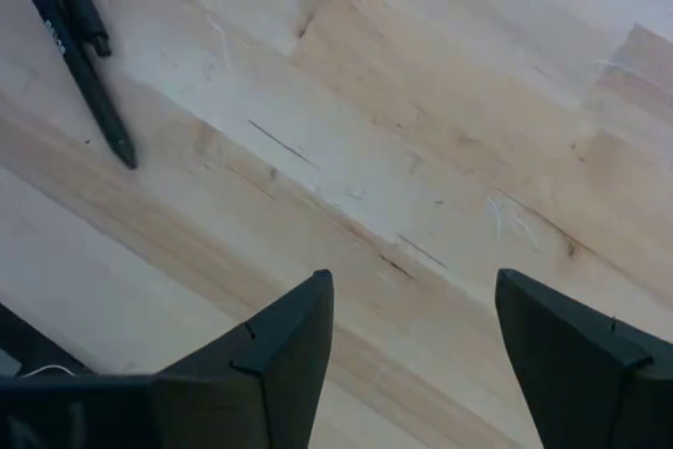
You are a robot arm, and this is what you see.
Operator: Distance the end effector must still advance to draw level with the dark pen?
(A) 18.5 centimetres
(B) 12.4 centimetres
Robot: (B)
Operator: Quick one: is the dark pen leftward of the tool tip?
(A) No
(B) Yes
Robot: (B)
